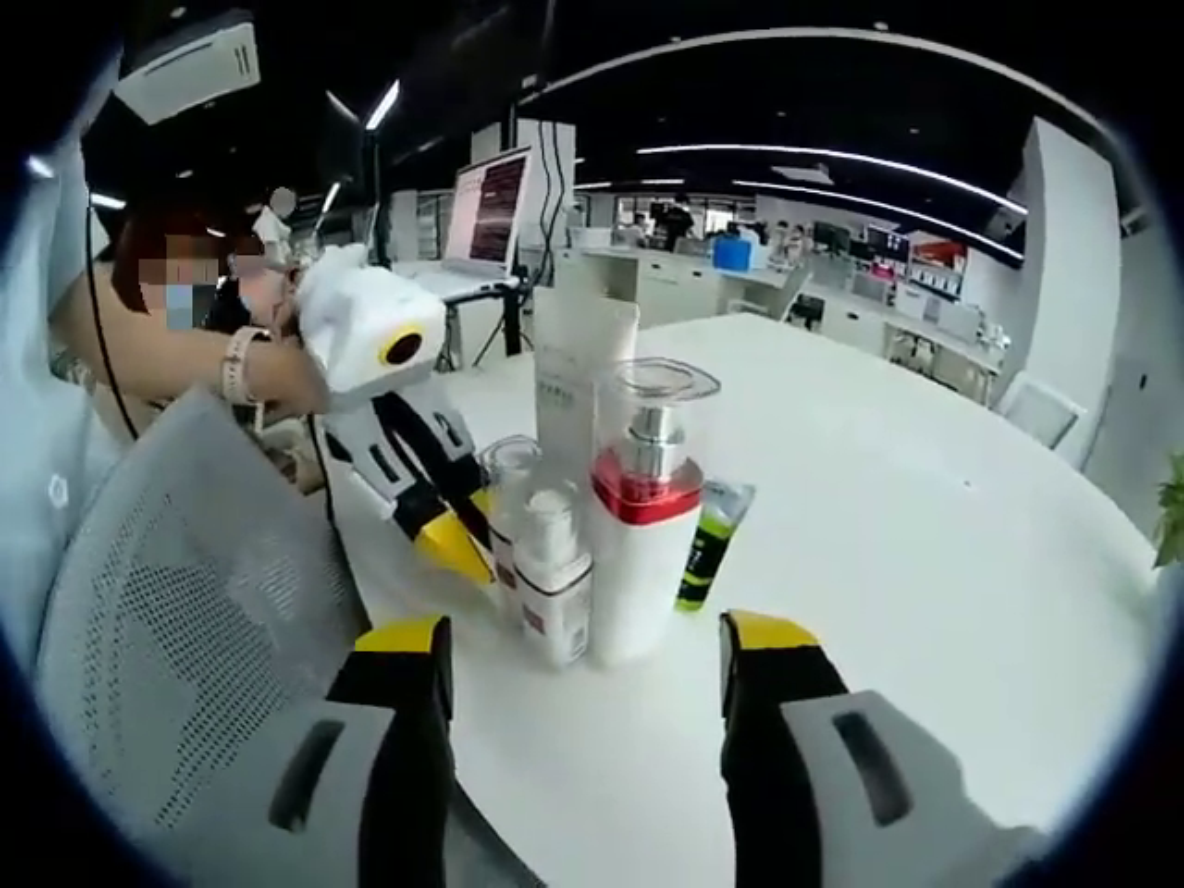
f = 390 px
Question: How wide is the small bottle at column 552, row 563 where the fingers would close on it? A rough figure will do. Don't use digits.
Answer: Three centimetres

